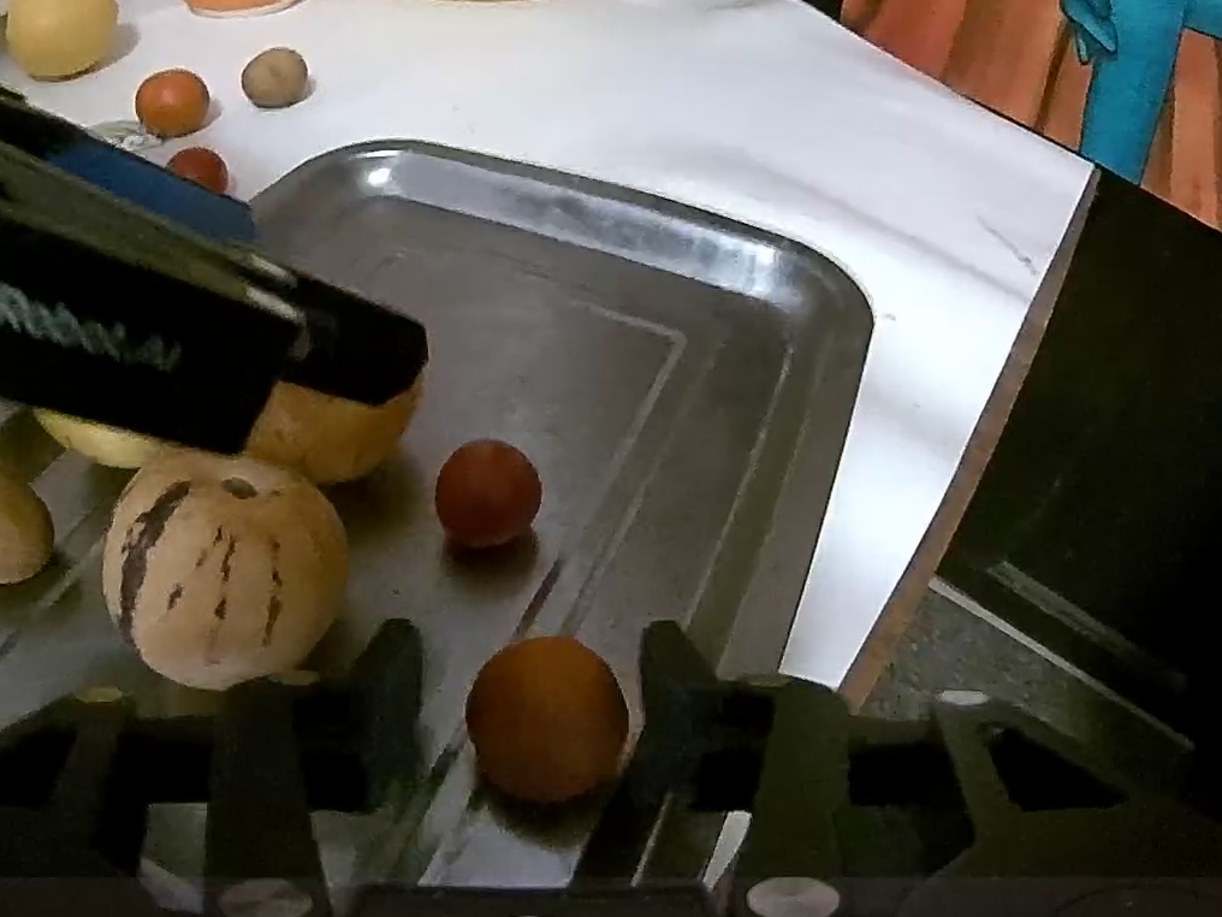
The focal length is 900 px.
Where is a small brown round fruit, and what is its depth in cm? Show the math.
Position in the image: (544, 708)
Edges: (472, 743), (623, 697)
Span in the image = sqrt((623 - 472)**2 + (743 - 697)**2) = 158 px
Physical span ~ 2.7 cm
Distance = focal length * physical span / span in the image = 900 * 2.7 / 158 = 15.4 cm
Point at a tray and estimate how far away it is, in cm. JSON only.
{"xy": [671, 360], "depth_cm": 26.3}
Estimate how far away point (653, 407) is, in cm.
24.8
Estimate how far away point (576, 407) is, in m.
0.247
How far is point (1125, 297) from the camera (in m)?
0.686
